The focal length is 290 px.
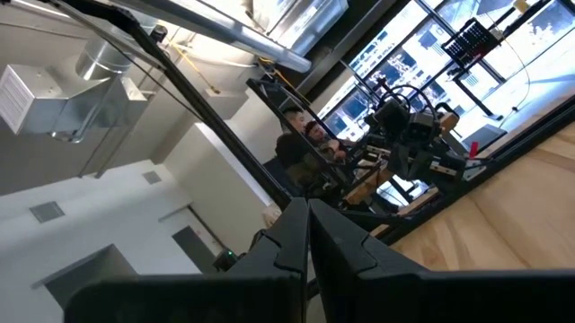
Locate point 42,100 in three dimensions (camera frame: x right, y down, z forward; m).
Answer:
(-1.499, -0.380, 1.776)

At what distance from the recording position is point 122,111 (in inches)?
95.49

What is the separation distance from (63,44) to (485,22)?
437.7 centimetres

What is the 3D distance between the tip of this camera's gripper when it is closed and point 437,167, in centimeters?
54.4

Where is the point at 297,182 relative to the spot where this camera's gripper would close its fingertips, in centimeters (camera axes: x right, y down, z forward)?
(7.0, 13.3, 203.0)

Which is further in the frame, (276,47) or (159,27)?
(276,47)

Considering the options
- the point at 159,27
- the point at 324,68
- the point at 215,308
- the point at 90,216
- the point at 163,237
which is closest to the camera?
the point at 215,308

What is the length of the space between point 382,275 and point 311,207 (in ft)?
0.141

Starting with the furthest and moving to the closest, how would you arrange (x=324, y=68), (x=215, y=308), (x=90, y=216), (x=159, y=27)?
(x=324, y=68) > (x=90, y=216) > (x=159, y=27) > (x=215, y=308)

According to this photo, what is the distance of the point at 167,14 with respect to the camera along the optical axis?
6.744 feet

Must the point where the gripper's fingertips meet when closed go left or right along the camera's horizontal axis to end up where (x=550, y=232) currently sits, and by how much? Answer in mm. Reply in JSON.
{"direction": "right", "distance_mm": 344}

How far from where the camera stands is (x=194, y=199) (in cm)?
467.4

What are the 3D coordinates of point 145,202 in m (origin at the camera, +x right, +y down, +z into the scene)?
(-1.964, 0.565, 4.063)

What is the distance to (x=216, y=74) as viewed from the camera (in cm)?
381.9

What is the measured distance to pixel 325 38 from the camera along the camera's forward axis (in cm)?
442.8

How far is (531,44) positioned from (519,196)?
165.72 inches

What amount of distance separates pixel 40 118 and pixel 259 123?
9.222 ft

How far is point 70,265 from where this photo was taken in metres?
2.939

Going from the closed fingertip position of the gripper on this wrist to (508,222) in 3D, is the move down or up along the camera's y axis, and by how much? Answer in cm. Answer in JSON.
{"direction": "down", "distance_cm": 7.9}

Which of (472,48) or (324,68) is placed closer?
(472,48)

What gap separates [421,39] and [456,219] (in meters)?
4.151

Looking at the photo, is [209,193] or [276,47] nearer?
[276,47]

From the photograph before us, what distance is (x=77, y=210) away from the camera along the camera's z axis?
3296 mm

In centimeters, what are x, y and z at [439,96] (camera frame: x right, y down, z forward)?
(206.0, -88.2, 391.6)

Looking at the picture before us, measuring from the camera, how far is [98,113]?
2242 millimetres

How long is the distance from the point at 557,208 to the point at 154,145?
455.7cm

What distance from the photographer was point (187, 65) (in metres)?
3.430
